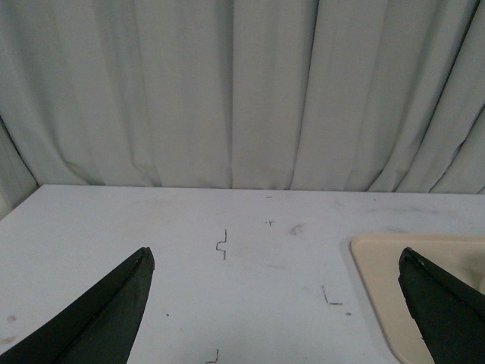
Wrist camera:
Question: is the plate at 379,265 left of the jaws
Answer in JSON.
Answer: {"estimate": false}

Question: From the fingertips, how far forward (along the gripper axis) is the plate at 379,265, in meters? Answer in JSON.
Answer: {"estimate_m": 0.243}

